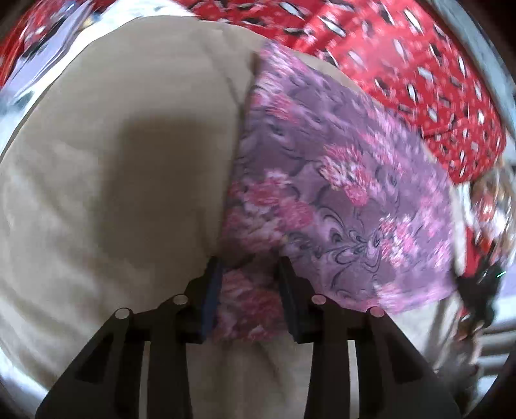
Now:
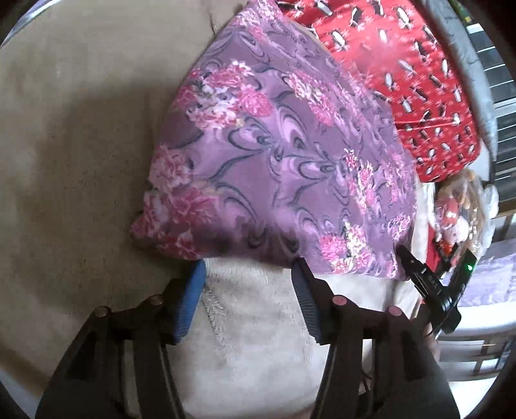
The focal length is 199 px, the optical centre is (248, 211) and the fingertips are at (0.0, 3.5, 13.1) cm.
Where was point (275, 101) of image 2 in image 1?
[314, 205]
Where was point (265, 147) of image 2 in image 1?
[306, 250]
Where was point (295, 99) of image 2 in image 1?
[332, 192]
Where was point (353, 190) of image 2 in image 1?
[386, 252]
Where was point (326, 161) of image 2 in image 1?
[359, 244]
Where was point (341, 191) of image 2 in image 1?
[371, 263]
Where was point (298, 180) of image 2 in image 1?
[335, 268]
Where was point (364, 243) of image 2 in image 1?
[395, 294]
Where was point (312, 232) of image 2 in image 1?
[352, 304]
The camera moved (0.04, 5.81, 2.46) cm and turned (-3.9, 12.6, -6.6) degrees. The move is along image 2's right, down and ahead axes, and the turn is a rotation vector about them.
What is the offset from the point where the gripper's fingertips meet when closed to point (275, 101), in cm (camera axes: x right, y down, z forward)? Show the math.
Match in image 1: (314, 205)
Lens distortion: too large to triangulate
Estimated depth ~ 12.2 cm
Right of the camera ~ 1.9 cm
Down from the camera ~ -7.6 cm
Offset = (right, down, depth) - fingertips = (1.9, -7.6, 12.2) - (0.0, 3.5, 13.1) = (1.9, -11.1, -0.9) cm
Between the fingers? no
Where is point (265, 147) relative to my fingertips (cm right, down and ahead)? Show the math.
Match in image 1: (306, 250)
Lens distortion: small
Without the rotation = (306, 250) rotated by (3.9, -12.6, 6.6) degrees = (257, 239)
Shift in y = 239 - 147 = 92 px
Pixels from centre = 239 - 211 = 28 px
Depth = (focal length * move down - pixels from centre * move ahead) / shift = (199 * 5.81 - 28 * 2.46) / 92 = (1156.19 - 68.88) / 92 = 1087.31 / 92 = 11.8 cm
Right of the camera ~ 1.0 cm
Down from the camera ~ -4.0 cm
Offset = (right, down, depth) - fingertips = (1.0, -4.0, 11.8) - (0.0, 3.5, 13.1) = (1.0, -7.5, -1.3) cm
Between the fingers? no
